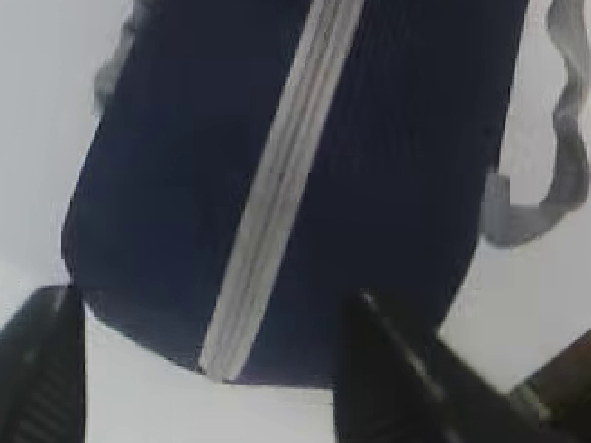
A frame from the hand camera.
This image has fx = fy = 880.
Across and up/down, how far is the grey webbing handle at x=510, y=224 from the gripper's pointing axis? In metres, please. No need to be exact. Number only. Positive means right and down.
0.11, 0.08
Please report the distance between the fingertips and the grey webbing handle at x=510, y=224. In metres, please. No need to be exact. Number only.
0.24
